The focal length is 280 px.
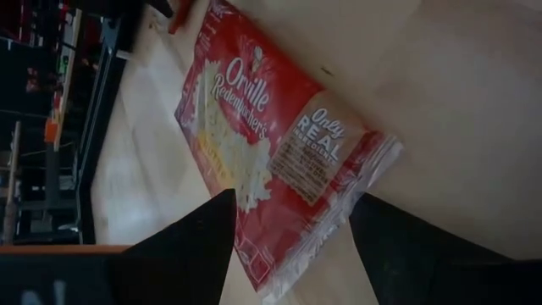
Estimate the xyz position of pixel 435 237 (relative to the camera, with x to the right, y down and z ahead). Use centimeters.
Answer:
(4.0, 2.0, 6.6)

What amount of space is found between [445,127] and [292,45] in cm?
7.6

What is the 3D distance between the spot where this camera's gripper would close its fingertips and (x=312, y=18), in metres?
0.080

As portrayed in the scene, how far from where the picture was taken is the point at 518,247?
0.068 m

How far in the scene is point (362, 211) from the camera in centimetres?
9.3

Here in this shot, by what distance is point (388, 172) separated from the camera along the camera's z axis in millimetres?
92

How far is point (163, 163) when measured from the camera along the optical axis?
0.243 meters

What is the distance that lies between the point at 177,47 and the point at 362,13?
0.623 ft

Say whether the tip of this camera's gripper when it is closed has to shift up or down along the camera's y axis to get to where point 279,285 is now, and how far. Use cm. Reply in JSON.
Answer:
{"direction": "down", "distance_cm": 3.9}

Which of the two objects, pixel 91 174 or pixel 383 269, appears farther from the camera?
pixel 91 174

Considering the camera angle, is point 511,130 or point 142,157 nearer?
point 511,130

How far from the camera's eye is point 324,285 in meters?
0.108

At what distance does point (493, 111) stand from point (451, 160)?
0.053 ft

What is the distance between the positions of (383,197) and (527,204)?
0.036 meters

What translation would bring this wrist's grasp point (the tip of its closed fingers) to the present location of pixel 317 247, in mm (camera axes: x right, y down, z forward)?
(8, 18, 2)

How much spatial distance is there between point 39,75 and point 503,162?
3.654 metres

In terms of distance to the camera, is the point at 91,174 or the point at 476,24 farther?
the point at 91,174

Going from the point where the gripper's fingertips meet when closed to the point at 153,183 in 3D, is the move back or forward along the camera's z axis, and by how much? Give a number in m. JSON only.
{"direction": "forward", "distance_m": 0.146}

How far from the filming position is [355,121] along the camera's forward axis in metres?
0.100

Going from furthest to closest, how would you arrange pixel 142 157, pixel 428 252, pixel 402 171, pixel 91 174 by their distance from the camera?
pixel 91 174
pixel 142 157
pixel 402 171
pixel 428 252

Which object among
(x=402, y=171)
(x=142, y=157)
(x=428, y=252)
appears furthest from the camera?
(x=142, y=157)

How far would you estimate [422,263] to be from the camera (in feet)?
0.209

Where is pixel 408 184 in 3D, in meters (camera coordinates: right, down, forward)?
(0.043, 0.009, 0.087)

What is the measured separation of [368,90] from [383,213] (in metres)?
0.044

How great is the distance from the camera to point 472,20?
76 mm

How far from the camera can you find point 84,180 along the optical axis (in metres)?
0.488

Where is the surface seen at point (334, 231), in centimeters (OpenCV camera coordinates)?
(2.4, 3.0, 10.6)
